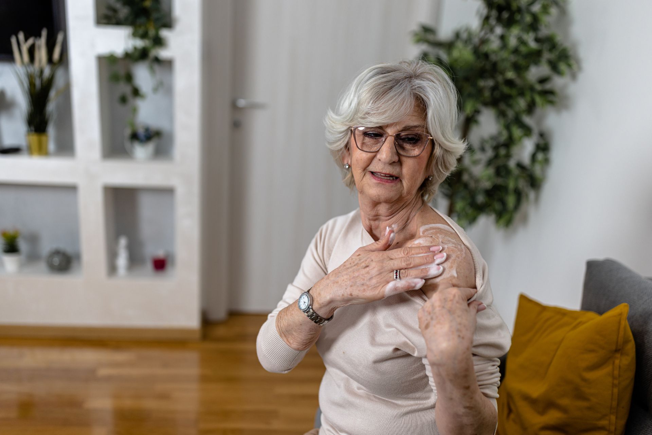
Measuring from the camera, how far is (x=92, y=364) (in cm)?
232

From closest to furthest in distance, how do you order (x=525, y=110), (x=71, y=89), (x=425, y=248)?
(x=425, y=248), (x=525, y=110), (x=71, y=89)

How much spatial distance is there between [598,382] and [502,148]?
1329mm

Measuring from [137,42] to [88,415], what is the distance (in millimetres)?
1629

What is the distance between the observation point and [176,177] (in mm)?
2416

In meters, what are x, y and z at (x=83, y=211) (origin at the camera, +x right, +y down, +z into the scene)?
(-1.19, -0.03, 2.43)

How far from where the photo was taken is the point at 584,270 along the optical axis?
5.73ft

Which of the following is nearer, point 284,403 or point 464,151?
point 464,151

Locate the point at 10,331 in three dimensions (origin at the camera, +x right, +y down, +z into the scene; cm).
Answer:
(-162, 59, 253)

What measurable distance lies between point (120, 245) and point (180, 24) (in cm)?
116

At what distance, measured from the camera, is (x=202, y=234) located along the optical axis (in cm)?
273

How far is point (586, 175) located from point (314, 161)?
1466 mm

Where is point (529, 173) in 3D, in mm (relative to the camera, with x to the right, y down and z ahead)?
(824, -178, 1996)

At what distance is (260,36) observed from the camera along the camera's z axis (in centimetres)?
264

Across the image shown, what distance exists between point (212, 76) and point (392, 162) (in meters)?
1.81

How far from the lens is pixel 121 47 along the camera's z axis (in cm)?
228

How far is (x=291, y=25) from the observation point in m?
2.63

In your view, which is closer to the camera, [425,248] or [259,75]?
[425,248]

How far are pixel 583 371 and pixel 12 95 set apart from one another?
276 cm

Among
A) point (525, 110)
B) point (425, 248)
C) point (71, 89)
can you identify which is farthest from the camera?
point (71, 89)

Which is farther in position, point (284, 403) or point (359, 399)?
point (284, 403)

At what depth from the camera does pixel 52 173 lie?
238 centimetres

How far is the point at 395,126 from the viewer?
3.36 feet
